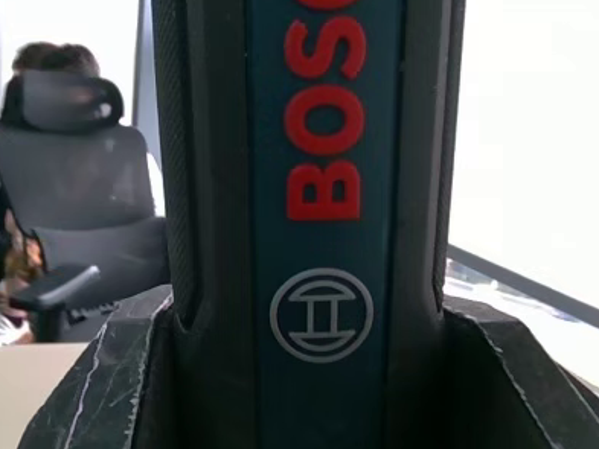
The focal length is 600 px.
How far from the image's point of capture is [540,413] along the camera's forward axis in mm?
62

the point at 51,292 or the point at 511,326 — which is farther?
the point at 51,292

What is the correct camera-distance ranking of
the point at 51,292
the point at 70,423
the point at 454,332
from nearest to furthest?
the point at 70,423 < the point at 454,332 < the point at 51,292

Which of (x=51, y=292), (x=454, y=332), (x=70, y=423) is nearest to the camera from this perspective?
(x=70, y=423)

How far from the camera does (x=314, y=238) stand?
6.5cm

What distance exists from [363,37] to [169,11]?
0.068ft

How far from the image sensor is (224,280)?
67 millimetres

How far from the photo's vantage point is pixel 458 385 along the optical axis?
0.078 meters

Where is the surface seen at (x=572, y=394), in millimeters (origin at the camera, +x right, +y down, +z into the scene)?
(29, 18, 64)

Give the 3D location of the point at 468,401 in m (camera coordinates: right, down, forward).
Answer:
(0.021, 0.022, 0.075)

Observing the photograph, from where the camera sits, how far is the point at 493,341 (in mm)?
72

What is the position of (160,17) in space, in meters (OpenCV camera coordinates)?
(-0.015, -0.022, 0.064)

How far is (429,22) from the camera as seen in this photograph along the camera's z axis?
6.3 cm

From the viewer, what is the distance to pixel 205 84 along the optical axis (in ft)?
0.204

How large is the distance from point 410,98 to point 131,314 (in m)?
0.042

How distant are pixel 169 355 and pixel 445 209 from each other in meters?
0.038

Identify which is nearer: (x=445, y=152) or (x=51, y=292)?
(x=445, y=152)

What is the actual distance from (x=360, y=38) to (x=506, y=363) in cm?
3.9

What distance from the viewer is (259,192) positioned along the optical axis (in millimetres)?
64

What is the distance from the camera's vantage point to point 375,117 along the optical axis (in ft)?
0.209

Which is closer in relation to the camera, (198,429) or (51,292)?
(198,429)
